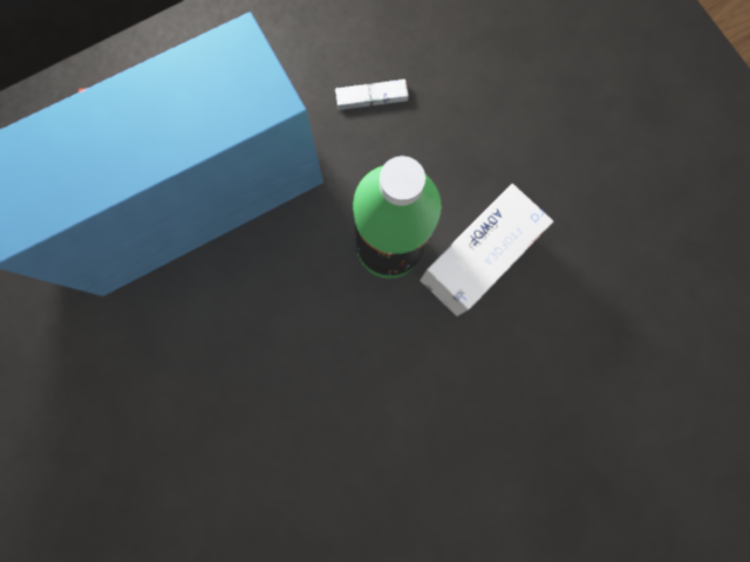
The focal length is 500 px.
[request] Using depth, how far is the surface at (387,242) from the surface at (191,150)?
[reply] 6.3 inches
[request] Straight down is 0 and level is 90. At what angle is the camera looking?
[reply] 10 deg
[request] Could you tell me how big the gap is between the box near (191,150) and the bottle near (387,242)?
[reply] 2.5 inches
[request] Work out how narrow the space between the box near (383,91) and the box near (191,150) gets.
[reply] 2.1 inches
